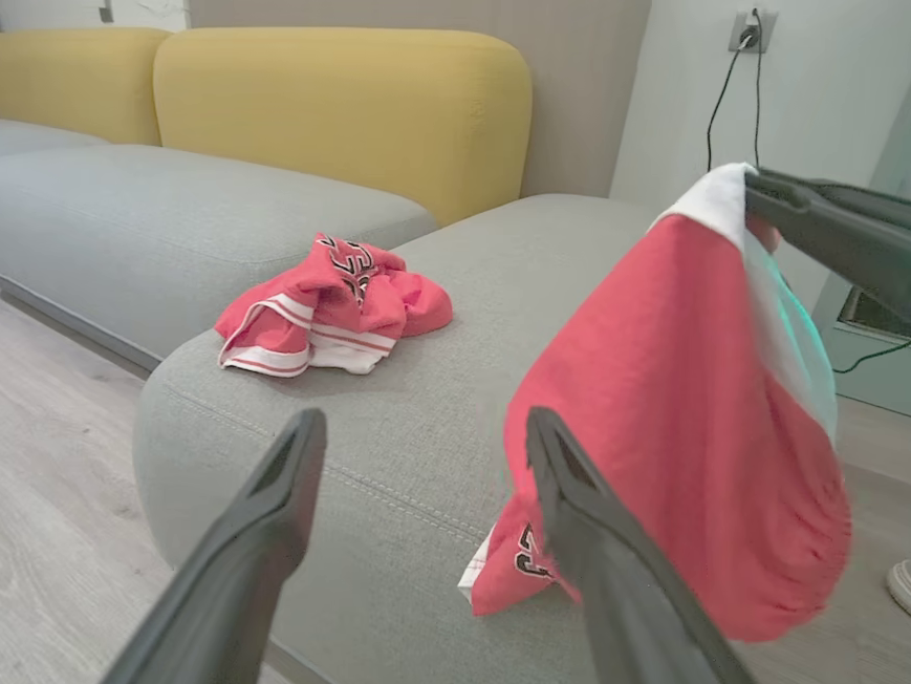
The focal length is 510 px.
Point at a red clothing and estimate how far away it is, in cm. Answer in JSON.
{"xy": [323, 318], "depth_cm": 43.1}
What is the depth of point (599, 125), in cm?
121.3
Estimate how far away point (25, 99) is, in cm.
201.9
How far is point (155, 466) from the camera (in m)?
0.507
